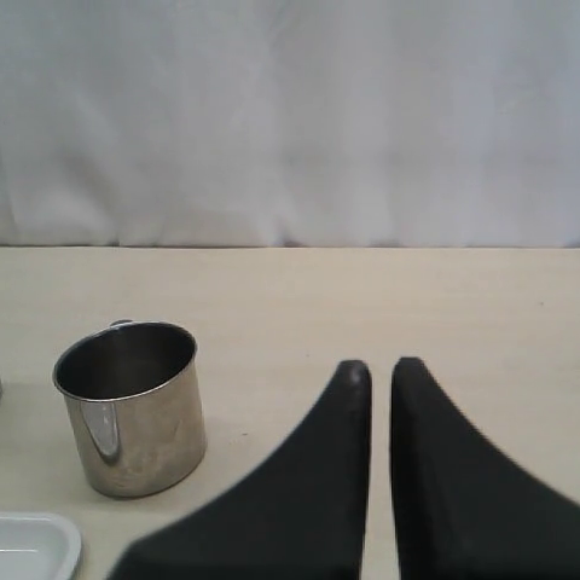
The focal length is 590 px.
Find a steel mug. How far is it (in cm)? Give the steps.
Pixel: (125, 380)
Edge pixels: (112, 325), (167, 487)
Span in pixels = √((167 - 112)² + (487 - 325)²) = 171 px
True span ≈ 11.2 cm
Distance = focal length · true span / span in pixels = 590 · 11.2 / 171 = 38.6 cm
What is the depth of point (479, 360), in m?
0.52
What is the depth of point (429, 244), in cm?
73.0
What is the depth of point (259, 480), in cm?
7.1
